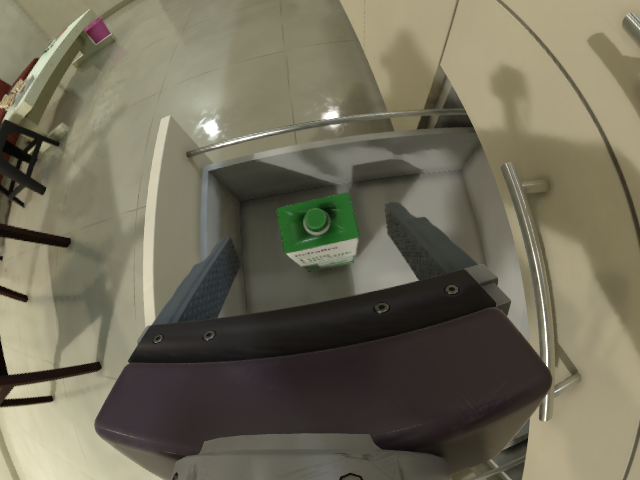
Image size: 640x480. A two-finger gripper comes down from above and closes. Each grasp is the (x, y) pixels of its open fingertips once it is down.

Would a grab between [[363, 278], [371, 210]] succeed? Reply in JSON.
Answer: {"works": false, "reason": "slips"}

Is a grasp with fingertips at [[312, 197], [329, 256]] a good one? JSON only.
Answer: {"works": true}

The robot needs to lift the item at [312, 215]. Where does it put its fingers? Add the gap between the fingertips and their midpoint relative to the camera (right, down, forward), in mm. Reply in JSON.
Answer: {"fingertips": [[312, 196], [325, 258]], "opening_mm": 82, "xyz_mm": [-2, -17, 324]}

